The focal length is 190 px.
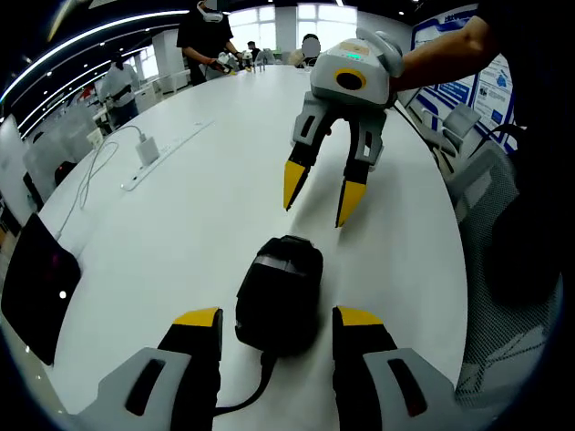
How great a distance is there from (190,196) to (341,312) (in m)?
0.27

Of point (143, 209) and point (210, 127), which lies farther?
point (210, 127)

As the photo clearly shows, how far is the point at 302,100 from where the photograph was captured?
57.9cm

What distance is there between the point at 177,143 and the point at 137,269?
1.067ft

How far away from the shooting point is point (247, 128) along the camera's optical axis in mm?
420

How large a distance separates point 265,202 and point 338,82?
177 mm

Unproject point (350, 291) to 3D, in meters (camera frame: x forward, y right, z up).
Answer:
(0.186, 0.067, -0.080)

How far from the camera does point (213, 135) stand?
403 mm

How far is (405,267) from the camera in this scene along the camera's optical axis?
20.0 centimetres

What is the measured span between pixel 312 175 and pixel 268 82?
82.5 centimetres

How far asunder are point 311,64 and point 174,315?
81.99 inches

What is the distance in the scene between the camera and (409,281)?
0.19 m

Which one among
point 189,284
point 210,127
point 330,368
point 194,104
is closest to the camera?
point 330,368

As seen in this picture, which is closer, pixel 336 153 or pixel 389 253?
pixel 389 253

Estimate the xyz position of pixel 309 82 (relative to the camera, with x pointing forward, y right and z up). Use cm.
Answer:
(84.1, 12.0, 70.7)

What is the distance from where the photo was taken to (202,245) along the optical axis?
217 mm

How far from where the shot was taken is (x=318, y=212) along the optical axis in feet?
0.82

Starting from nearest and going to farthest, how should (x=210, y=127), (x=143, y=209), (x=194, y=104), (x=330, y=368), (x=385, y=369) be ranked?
(x=385, y=369) → (x=330, y=368) → (x=143, y=209) → (x=210, y=127) → (x=194, y=104)

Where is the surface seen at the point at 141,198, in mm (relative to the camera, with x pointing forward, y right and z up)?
(271, -260, 33)

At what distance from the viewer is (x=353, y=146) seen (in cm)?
18.4

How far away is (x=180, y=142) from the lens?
0.39 m

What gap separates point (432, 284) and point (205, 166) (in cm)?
40.3

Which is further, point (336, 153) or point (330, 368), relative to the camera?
point (336, 153)
